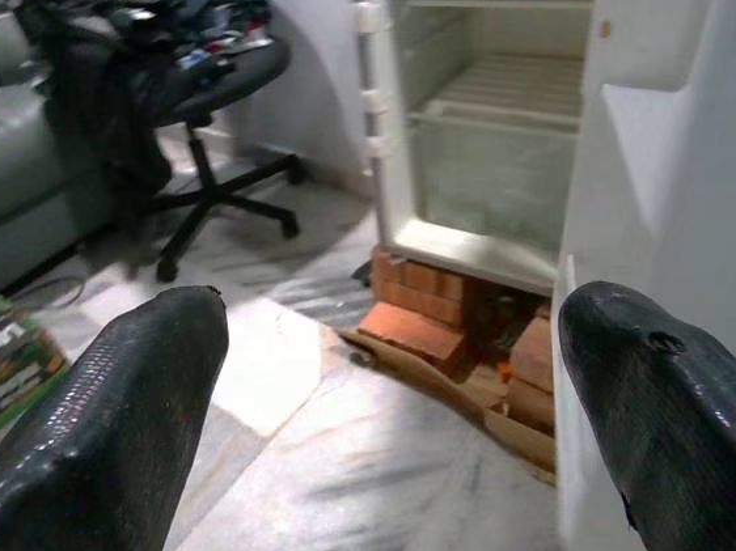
Work out how far the spot at [296, 450] is from the camera's viewpoint.
It's about 94.5 cm away.

Which is further off, the spot at [170, 51] or the spot at [170, 475]?
The spot at [170, 51].

Which is at less depth: the spot at [321, 389] or the spot at [239, 60]?
The spot at [321, 389], by the look of it.

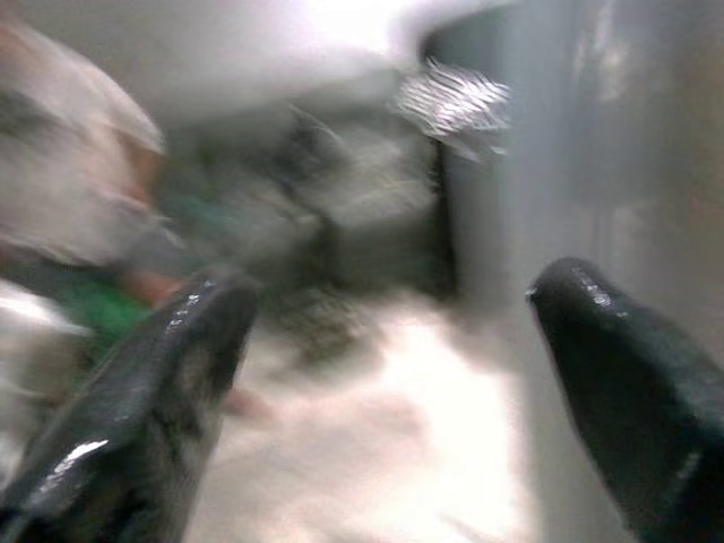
Work out how far the spot at [707, 367] is from the camera's viewpoint.
It's about 6.3 cm away.

Which is further off, the spot at [697, 388] or the spot at [96, 103]?
The spot at [96, 103].

Which is at less depth: the spot at [606, 303] or the spot at [118, 169]?
The spot at [606, 303], by the look of it.

